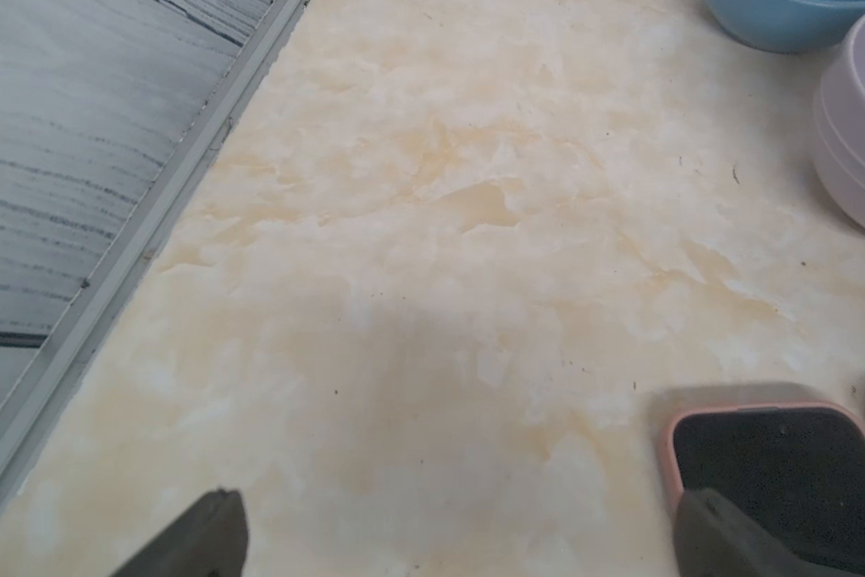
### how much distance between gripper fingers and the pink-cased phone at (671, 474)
0.113 meters.

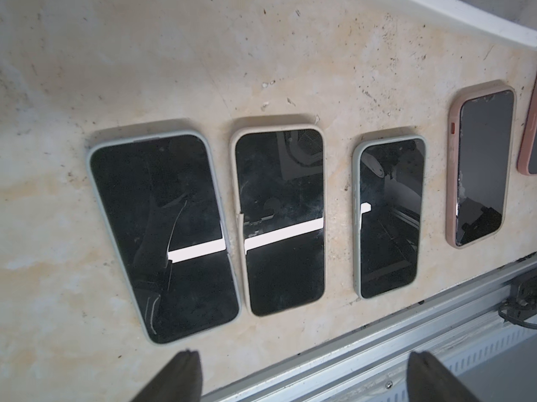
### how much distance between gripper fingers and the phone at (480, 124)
0.280 meters.

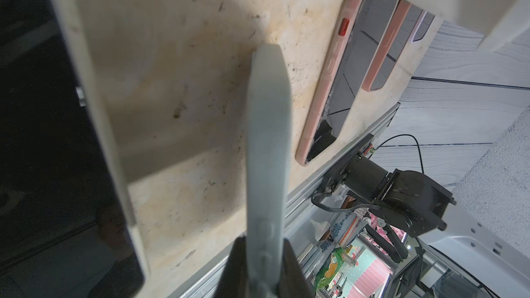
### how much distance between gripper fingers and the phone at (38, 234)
0.073 meters.

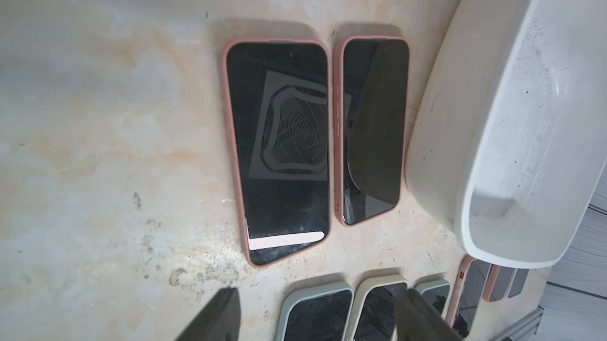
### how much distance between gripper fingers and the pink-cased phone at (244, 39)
0.131 meters.

